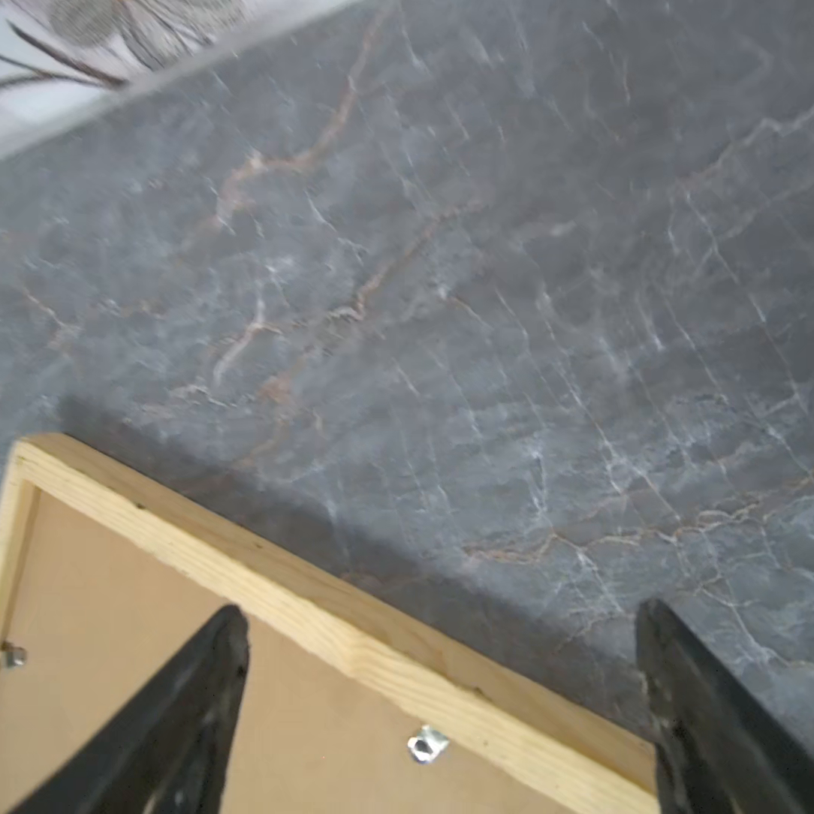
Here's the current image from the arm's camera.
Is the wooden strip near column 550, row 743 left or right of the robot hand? Right
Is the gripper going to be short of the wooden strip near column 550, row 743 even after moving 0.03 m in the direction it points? No
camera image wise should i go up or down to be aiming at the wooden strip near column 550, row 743 Down
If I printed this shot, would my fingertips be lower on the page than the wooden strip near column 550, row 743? No
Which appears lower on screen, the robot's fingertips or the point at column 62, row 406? The robot's fingertips
